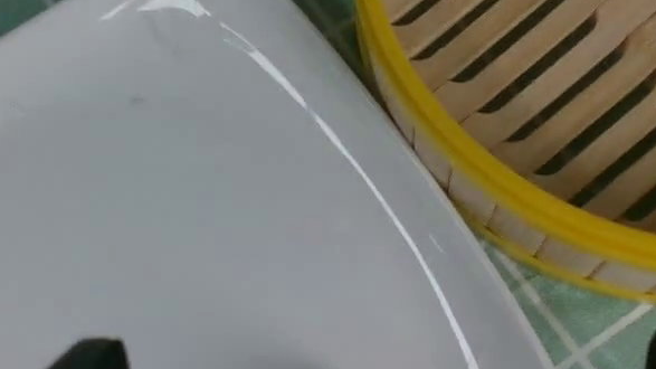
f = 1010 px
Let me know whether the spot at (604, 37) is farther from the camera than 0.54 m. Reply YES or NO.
NO
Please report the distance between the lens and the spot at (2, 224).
0.365 m
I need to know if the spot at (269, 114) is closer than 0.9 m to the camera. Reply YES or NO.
YES
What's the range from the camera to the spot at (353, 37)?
0.373 m
